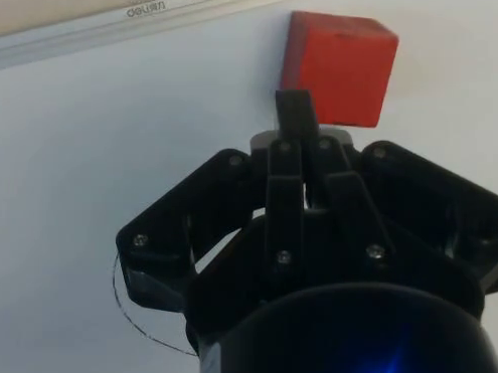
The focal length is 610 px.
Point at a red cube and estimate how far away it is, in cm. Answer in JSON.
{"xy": [338, 58], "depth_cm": 30.9}
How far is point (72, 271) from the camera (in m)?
0.428
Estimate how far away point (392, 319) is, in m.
0.114
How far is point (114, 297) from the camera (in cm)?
44.1
